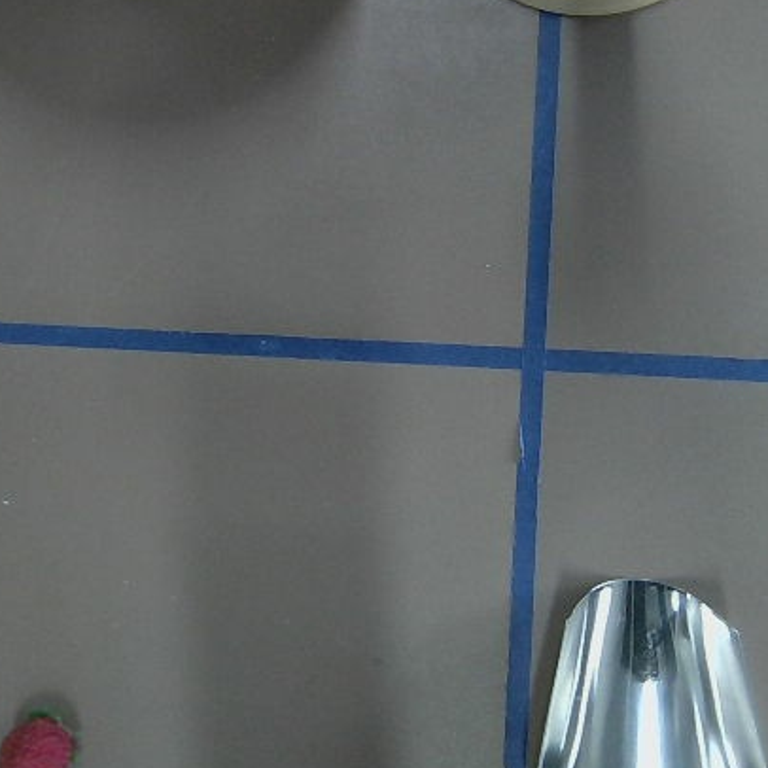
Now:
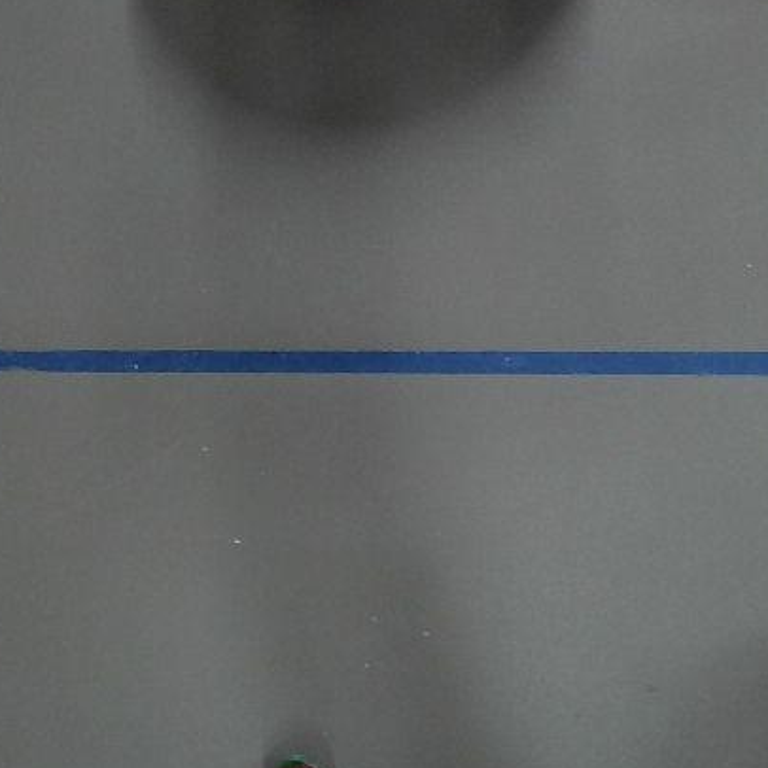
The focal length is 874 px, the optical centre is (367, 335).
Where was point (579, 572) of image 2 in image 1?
[318, 546]
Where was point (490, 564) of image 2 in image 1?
[236, 535]
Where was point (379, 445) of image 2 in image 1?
[141, 418]
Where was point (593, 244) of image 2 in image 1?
[347, 240]
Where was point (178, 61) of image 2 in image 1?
out of view
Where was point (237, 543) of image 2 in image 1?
[5, 504]
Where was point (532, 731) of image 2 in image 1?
[265, 695]
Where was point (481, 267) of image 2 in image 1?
[245, 256]
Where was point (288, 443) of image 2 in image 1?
[58, 412]
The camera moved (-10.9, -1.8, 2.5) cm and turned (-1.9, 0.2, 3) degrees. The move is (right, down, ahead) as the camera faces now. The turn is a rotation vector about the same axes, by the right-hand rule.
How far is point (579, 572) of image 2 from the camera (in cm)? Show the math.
Match in image 1: (318, 546)
Lens distortion: small
Without the rotation = (318, 546) rotated by (1.9, -0.2, -3) degrees = (326, 518)
Parallax in x = 326 - 579 = -253 px
Pixels from centre = 326 - 367 = -41 px
Depth = (focal length * move right - pixels from centre * move ahead) / parallax = (874 * (-10.9) - (-41) * 2.5) / (-253) = (-9526.6 - (-102.5)) / (-253) = -9424.1 / (-253) = 37.2 cm
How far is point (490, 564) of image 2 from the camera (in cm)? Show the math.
Match in image 1: (236, 535)
Lens distortion: small
Without the rotation = (236, 535) rotated by (1.9, -0.2, -3) degrees = (244, 511)
Parallax in x = 244 - 490 = -246 px
Pixels from centre = 244 - 367 = -123 px
Depth = (focal length * move right - pixels from centre * move ahead) / parallax = (874 * (-10.9) - (-123) * 2.5) / (-246) = (-9526.6 - (-307.5)) / (-246) = -9219.1 / (-246) = 37.5 cm
